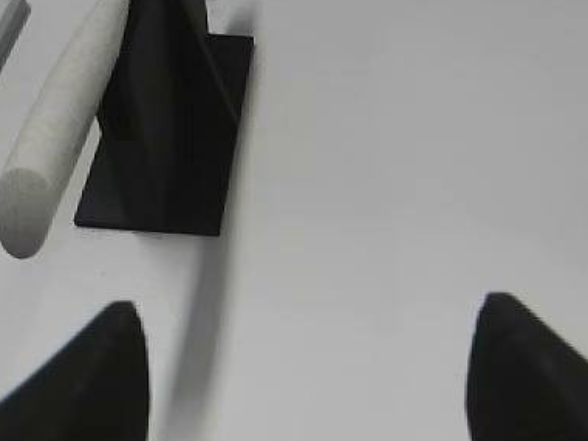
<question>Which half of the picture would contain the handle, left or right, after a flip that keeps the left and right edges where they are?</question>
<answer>left</answer>
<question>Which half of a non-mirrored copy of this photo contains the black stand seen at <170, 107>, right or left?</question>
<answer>left</answer>
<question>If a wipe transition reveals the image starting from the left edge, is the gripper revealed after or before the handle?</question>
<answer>after</answer>
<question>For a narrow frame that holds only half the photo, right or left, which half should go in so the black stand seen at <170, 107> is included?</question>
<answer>left</answer>
